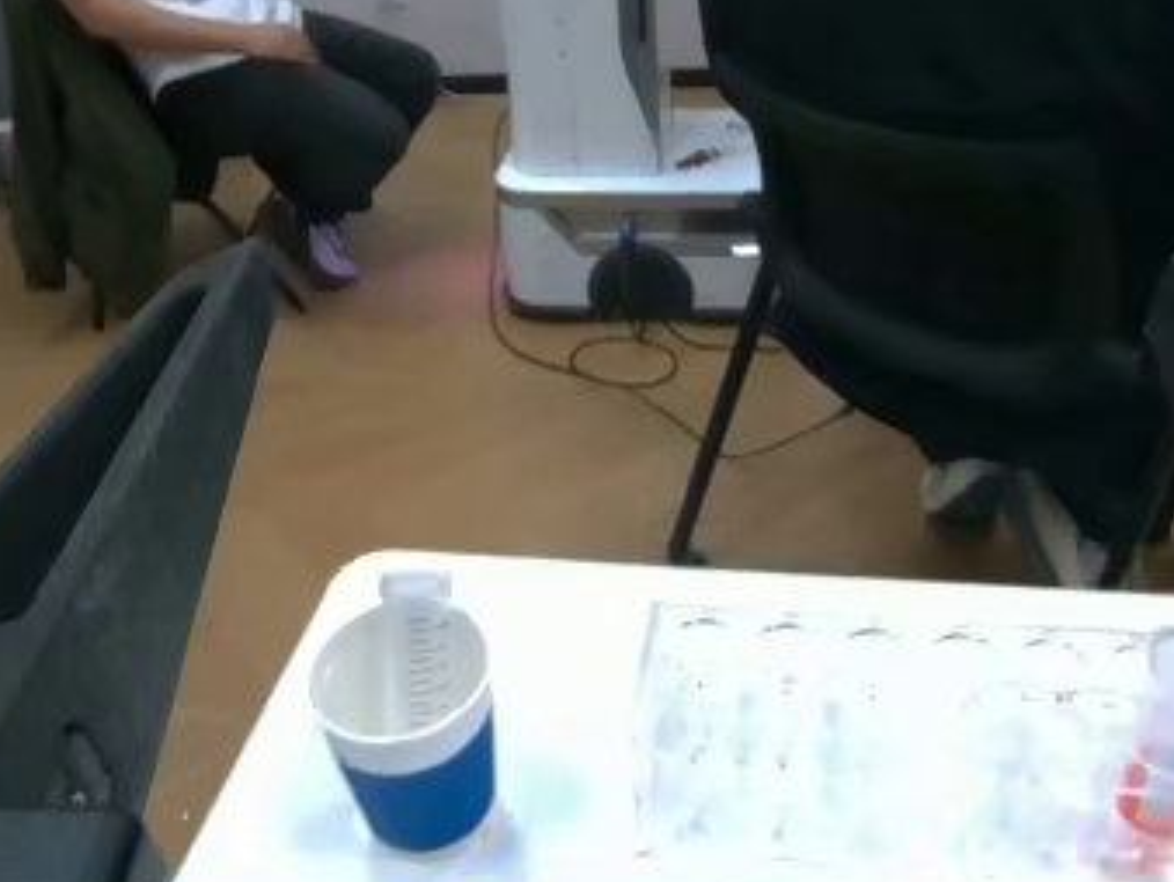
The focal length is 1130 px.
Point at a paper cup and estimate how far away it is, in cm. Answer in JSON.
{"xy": [404, 675], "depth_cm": 47.5}
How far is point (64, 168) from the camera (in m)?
2.166
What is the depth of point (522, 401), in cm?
202.4
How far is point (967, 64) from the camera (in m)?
0.929
